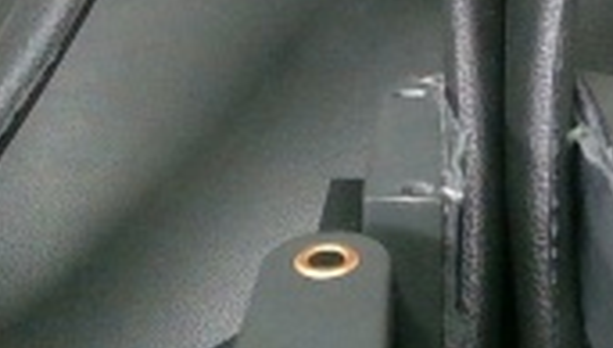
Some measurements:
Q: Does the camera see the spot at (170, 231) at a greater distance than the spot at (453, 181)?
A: Yes.
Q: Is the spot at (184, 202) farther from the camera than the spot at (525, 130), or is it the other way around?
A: Ranking the spot at (184, 202) and the spot at (525, 130) by depth, the farther comes out as the spot at (184, 202).
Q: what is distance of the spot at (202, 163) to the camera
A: The estimated depth of the spot at (202, 163) from the camera is 16.8 centimeters.
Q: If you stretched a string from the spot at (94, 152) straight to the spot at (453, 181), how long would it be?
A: The 3D distance between the spot at (94, 152) and the spot at (453, 181) comes to 10.9 centimeters.
